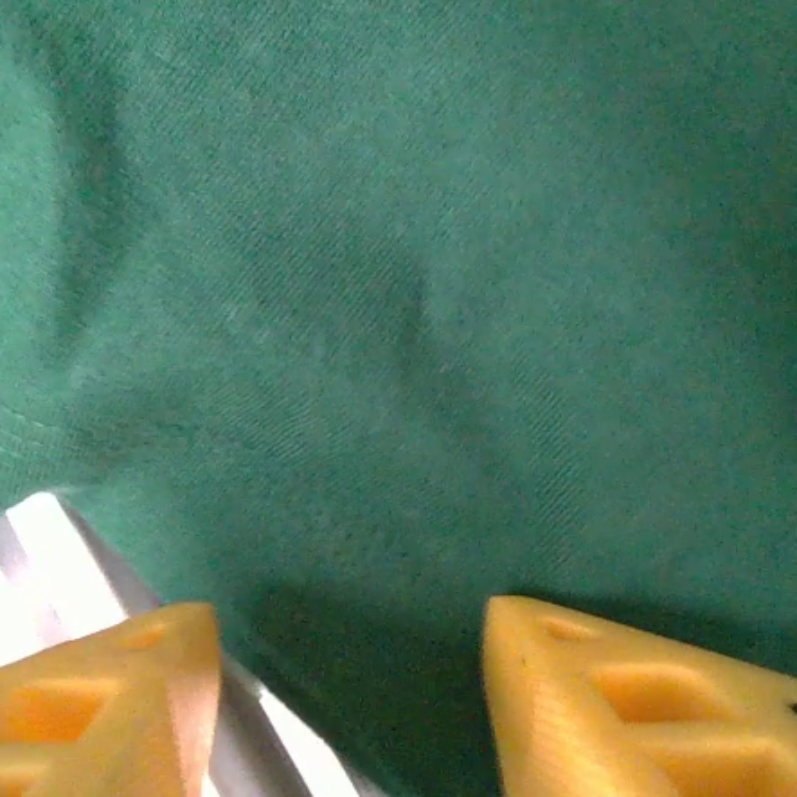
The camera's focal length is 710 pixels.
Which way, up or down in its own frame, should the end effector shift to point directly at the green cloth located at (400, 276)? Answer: It's up.
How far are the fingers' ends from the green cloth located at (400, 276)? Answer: About 4.7 centimetres straight-line.
